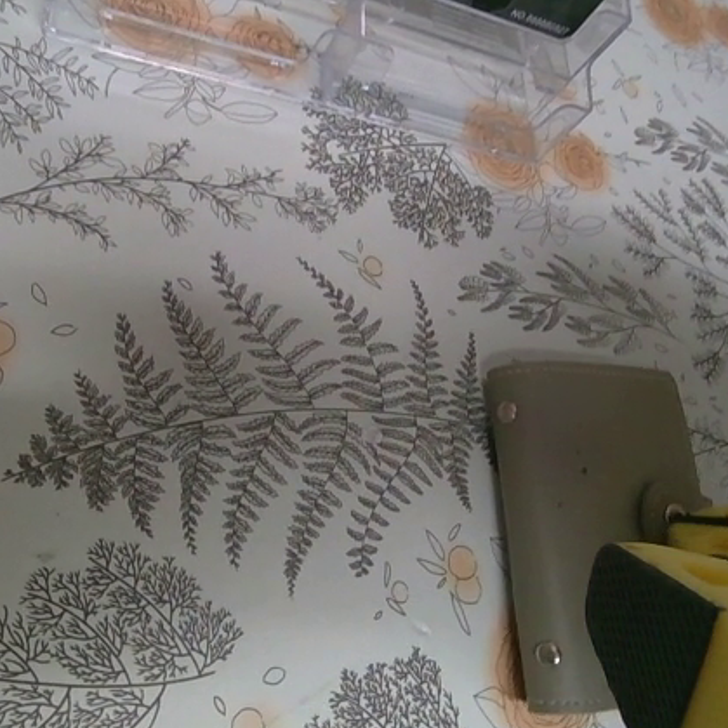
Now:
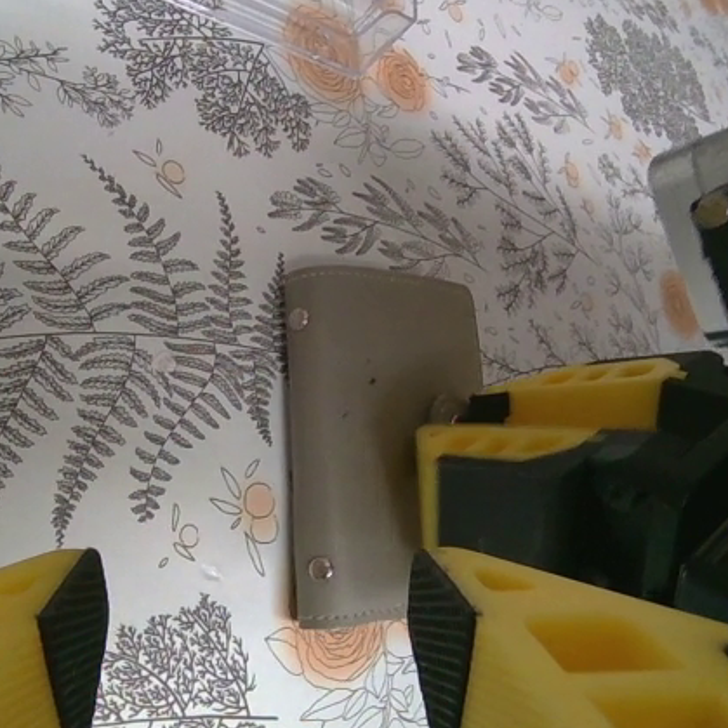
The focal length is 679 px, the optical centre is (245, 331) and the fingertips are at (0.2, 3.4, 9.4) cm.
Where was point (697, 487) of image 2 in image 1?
out of view
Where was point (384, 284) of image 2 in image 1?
[588, 376]
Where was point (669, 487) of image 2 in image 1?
out of view
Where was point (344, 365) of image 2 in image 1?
[555, 456]
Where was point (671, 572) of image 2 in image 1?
out of view
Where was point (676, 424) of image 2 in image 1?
out of view
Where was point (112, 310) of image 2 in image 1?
[326, 389]
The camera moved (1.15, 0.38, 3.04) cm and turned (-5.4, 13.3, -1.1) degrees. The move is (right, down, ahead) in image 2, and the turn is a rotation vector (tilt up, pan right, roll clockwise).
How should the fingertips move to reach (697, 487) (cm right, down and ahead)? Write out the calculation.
In image 1: out of view, so can't triangulate
Estimated depth ≈ 13.1 cm
Right of the camera = (x - centre x) * depth / focal length = (697 - 245) * 13.1 / 679 = 8.7 cm
Down from the camera = (y - centre y) * depth / focal length = (487 - 331) * 13.1 / 679 = 3.0 cm
From the fingertips = (right, down, depth) - fingertips = (8.7, 3.0, 13.1) - (0.2, 3.4, 9.4) = (8.5, -0.4, 3.7) cm
Between the fingers? no
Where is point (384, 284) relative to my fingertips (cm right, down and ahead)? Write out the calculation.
In image 1: (588, 376)
Lens distortion: too large to triangulate
Estimated depth ≈ 21.9 cm
Right of the camera = (x - centre x) * depth / focal length = (384 - 245) * 21.9 / 679 = 4.5 cm
Down from the camera = (y - centre y) * depth / focal length = (284 - 331) * 21.9 / 679 = -1.5 cm
From the fingertips = (right, down, depth) - fingertips = (4.5, -1.5, 21.9) - (0.2, 3.4, 9.4) = (4.3, -4.9, 12.5) cm
Between the fingers? no
